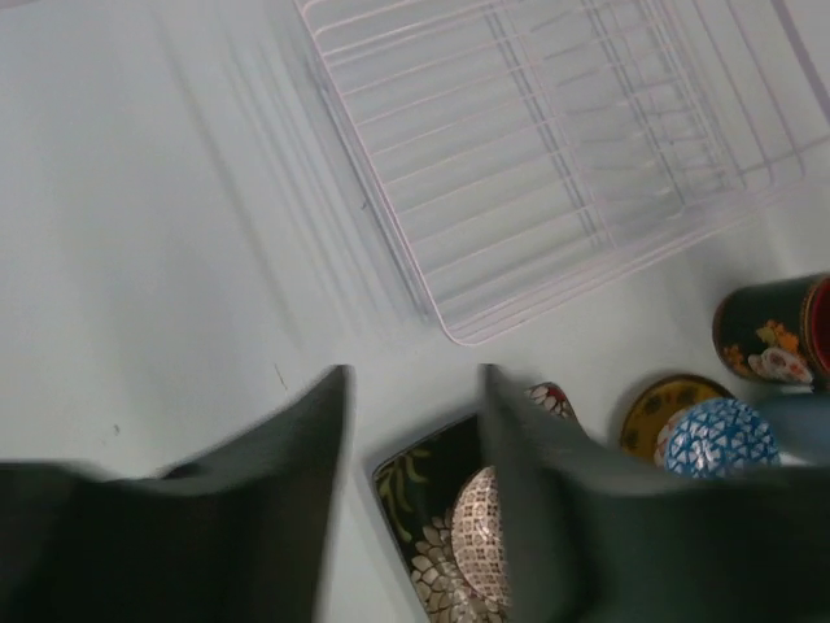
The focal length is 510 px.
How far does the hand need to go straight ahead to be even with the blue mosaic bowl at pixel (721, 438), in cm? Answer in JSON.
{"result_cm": 10.9}
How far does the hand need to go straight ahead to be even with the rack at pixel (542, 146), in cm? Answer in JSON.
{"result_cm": 36.5}
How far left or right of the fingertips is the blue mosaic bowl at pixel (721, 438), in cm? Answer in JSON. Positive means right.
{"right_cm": 26.4}
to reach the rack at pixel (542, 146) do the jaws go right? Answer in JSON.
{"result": true}
